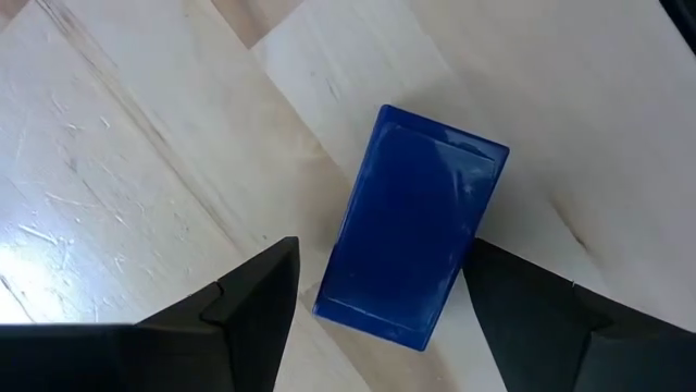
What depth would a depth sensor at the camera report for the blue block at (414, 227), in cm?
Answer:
It's roughly 8.9 cm from the lens.
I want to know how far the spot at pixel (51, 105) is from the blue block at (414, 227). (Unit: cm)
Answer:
Roughly 11.9 cm.
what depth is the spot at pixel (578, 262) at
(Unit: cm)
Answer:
It's roughly 10.3 cm from the lens.
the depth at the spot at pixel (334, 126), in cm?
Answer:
I'd say 10.2 cm.
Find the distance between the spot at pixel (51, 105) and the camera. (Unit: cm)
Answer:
About 11.0 cm.
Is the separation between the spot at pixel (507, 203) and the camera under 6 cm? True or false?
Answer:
False
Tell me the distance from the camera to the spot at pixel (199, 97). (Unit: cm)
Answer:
Looks like 10.5 cm.
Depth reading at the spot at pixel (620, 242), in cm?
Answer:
It's about 10.0 cm away.
